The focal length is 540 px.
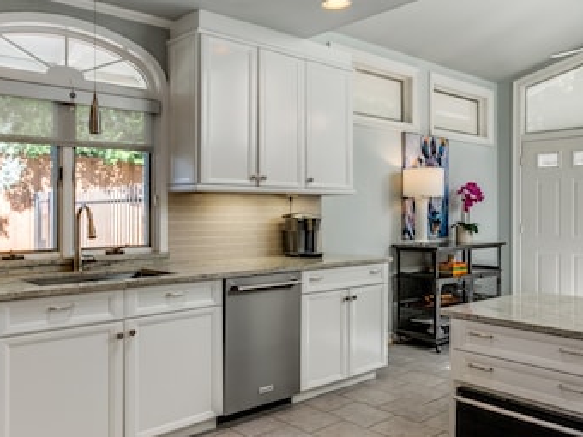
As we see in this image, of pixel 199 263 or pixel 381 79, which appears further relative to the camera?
pixel 381 79

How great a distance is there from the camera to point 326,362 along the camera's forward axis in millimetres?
3727

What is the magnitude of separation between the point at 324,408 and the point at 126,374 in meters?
1.43

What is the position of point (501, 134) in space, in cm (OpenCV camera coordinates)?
(248, -101, 654)

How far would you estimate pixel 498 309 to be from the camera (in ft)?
8.35

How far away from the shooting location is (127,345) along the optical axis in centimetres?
270

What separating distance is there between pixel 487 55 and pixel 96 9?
4.15 metres

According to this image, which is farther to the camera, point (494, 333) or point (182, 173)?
point (182, 173)

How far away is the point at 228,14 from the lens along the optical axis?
3.44 metres

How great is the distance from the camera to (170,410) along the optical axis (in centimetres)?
290

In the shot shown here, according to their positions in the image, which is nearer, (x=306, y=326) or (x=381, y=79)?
(x=306, y=326)

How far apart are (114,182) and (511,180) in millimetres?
4843

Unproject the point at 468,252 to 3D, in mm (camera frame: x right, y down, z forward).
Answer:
(1760, 337, 5509)

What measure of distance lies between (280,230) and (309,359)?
1.09 meters

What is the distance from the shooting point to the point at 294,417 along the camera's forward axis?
3402 mm

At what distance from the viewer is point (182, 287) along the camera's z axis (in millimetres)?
2943

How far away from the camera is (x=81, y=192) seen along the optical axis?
3196mm

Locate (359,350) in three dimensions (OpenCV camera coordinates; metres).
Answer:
(0.48, 0.95, 3.96)

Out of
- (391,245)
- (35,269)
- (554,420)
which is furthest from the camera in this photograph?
(391,245)

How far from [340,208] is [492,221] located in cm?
263

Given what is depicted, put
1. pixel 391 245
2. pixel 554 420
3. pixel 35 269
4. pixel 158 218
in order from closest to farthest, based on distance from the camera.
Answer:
1. pixel 554 420
2. pixel 35 269
3. pixel 158 218
4. pixel 391 245

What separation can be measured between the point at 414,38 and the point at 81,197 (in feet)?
11.1

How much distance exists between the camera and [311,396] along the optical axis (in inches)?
146
